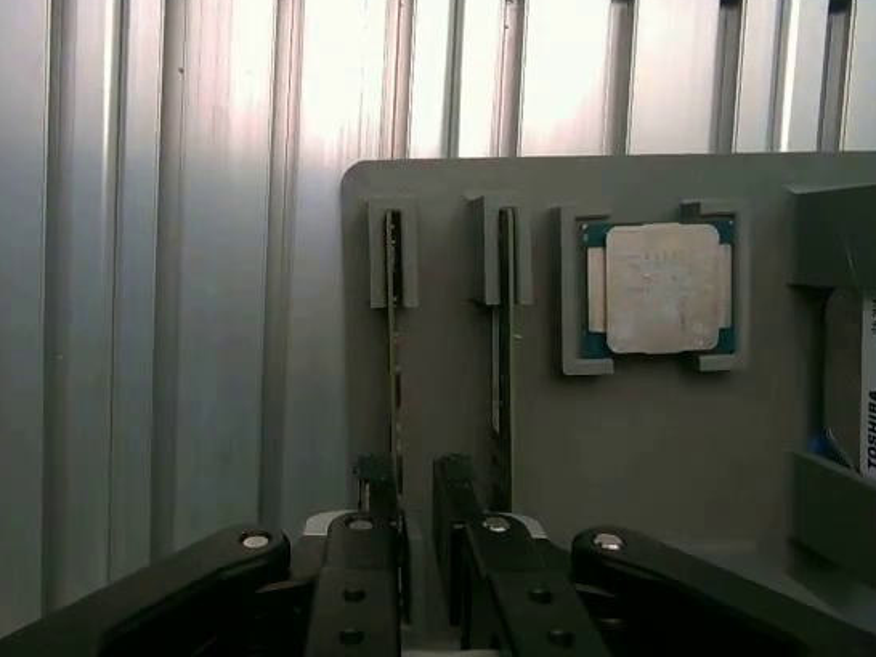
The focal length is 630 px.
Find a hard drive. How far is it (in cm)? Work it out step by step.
Location: (859, 399)
Edge pixels: (853, 290), (853, 468)
Span in the image = 468 − 290 = 178 px
Physical span ≈ 5.9 cm
Distance from the camera = focal length × physical span / span in the image = 630 × 5.9 / 178 = 20.9 cm
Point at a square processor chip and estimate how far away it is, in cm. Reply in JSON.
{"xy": [658, 290], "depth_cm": 21.0}
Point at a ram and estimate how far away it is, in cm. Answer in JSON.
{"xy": [393, 354], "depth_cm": 20.7}
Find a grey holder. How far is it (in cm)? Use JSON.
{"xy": [626, 447], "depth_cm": 22.5}
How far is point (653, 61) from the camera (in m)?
0.228
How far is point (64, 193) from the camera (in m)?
0.225
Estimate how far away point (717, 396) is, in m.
0.225
